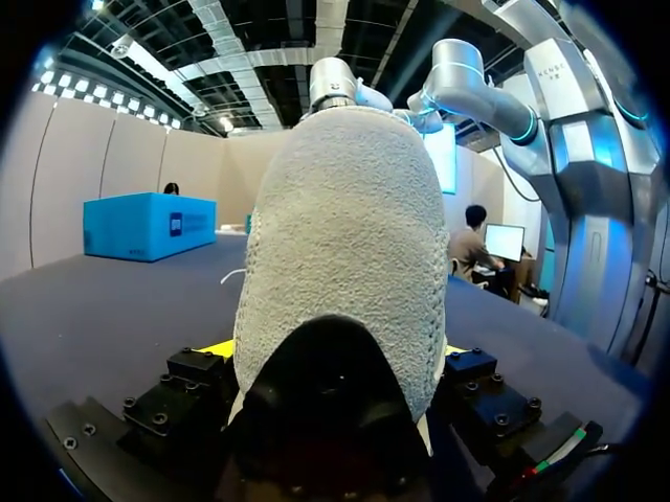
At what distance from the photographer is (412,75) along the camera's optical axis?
2.914 meters

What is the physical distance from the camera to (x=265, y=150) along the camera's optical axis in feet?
7.637

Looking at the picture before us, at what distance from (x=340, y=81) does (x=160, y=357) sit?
0.500 metres

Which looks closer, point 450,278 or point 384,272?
point 384,272

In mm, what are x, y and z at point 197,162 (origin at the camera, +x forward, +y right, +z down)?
(2107, -1615, -1117)

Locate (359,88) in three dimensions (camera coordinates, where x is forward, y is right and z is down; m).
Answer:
(0.392, 0.060, -0.380)

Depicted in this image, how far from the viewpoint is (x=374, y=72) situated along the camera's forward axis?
3406mm

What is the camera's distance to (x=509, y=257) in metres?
1.815

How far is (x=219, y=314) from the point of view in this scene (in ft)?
0.630

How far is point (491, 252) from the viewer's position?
6.888 feet

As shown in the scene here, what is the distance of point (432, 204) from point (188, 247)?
1.984 ft

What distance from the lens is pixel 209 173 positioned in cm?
228.0

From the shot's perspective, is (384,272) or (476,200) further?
(476,200)

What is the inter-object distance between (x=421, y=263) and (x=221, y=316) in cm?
19.5

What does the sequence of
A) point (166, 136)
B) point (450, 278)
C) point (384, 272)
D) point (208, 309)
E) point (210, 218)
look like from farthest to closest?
point (166, 136), point (210, 218), point (450, 278), point (208, 309), point (384, 272)

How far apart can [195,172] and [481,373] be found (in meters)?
2.867

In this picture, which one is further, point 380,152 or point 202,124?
point 202,124

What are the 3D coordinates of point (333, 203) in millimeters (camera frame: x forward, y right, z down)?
(50, 0, -12)

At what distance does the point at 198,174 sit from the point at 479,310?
111.87 inches

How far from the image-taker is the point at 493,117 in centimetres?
32.4

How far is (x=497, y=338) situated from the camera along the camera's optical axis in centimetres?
16.5

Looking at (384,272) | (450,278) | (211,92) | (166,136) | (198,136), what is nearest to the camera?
(384,272)

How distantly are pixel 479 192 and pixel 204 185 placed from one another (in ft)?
10.864
